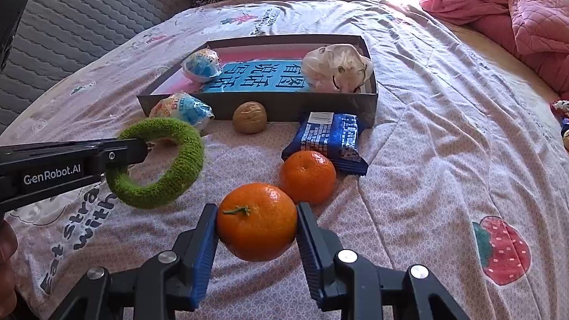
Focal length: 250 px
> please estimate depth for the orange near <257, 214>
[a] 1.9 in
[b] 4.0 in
[b]
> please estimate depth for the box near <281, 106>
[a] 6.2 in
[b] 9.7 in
[b]
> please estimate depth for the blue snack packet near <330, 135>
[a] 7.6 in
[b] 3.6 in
[a]
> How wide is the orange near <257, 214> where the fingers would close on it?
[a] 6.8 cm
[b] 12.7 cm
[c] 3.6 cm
[c]
